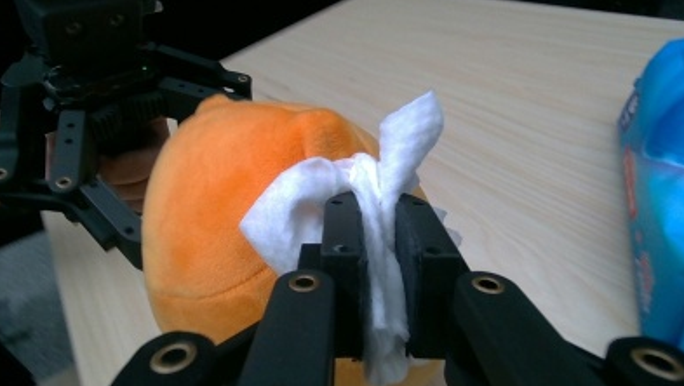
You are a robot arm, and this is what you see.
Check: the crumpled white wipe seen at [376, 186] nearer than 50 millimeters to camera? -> no
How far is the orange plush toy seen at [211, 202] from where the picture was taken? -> Roughly 103 millimeters.
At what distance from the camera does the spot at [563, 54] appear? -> That's 385 millimeters.
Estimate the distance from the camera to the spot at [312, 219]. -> Its depth is about 97 millimeters.
